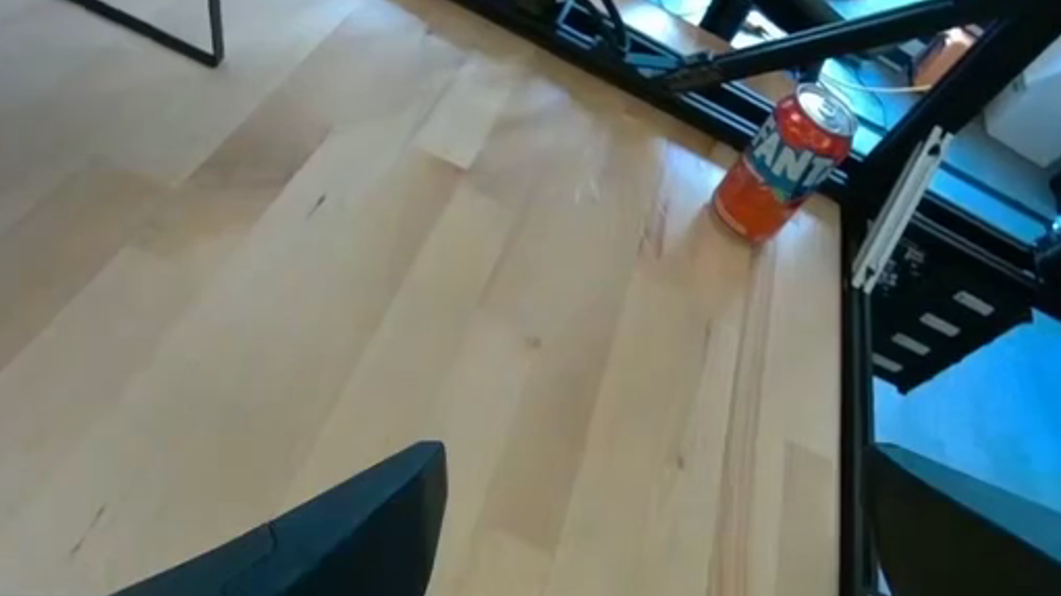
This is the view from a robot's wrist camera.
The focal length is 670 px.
5.1 inches of clearance, enough for the red can? Yep
What's the real length of the red can, longest dimension? 4.9 inches
please estimate depth for the red can 19.4 inches
